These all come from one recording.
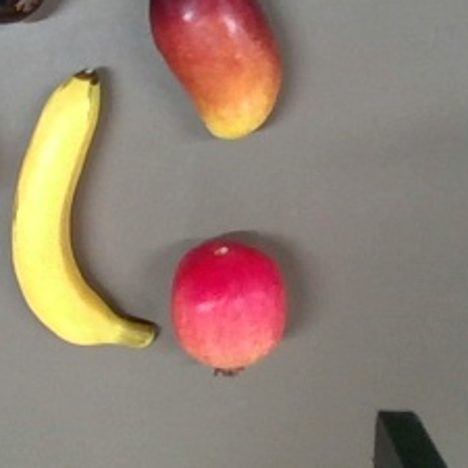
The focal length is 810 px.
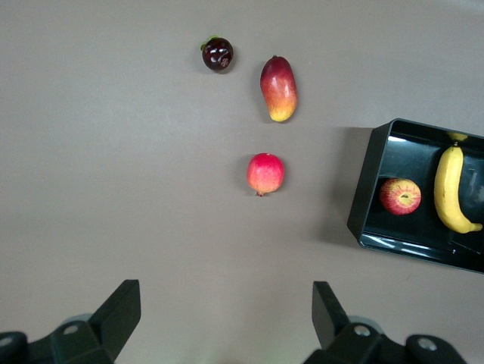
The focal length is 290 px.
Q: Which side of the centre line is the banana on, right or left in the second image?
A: Right.
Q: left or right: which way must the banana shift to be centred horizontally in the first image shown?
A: Right.
